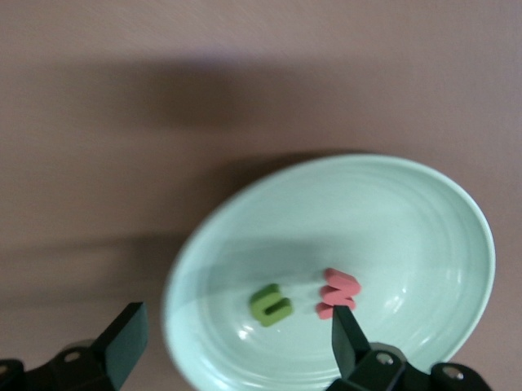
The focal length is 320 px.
(1) Does the green plate @ (424, 212) lie on the left-hand or right-hand side of the gripper?
Solution: That's right.
(2) how far is the green plate @ (424, 212) in front of gripper along the direction its pointing
Report lengths in cm.
Solution: Approx. 2.5 centimeters.
(3) Homework: given the wrist camera view, must the robot's hand move up or down to point directly at the green plate @ (424, 212)?
Solution: Up, toward the green plate @ (424, 212).
